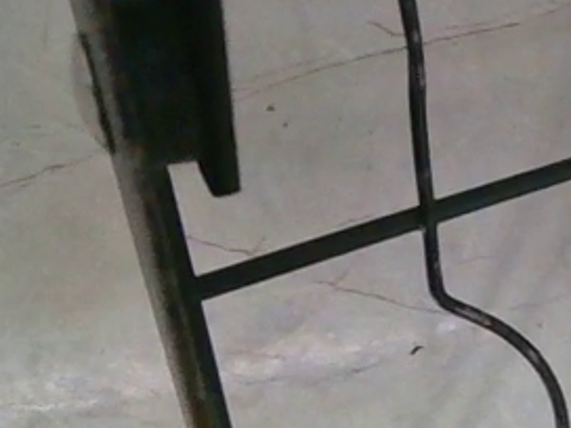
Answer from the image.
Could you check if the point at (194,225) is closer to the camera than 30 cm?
yes
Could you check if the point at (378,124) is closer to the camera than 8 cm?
no
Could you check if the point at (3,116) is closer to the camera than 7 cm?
no
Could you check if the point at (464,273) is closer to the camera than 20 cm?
yes
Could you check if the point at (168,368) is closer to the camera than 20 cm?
yes
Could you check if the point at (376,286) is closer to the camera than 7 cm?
no
